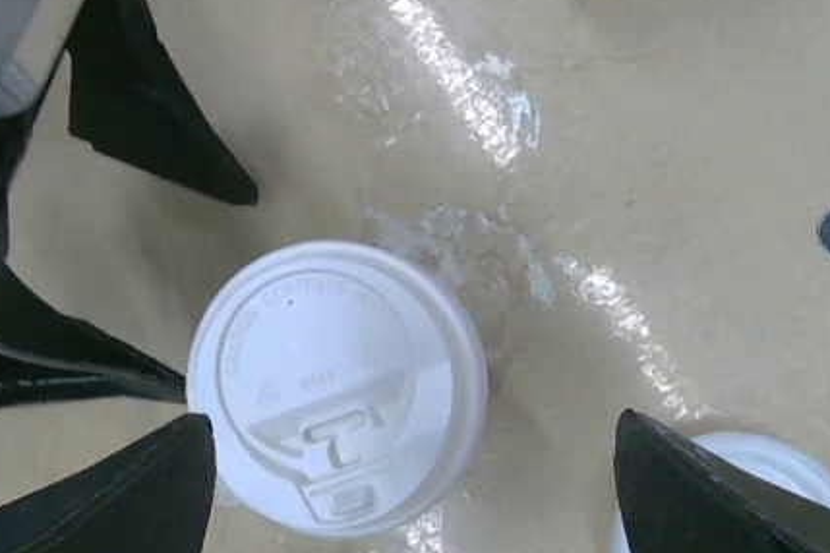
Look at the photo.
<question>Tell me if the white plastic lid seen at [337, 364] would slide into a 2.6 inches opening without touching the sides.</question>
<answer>nope</answer>
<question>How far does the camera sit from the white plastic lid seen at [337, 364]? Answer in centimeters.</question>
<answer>approximately 21.8 centimeters</answer>
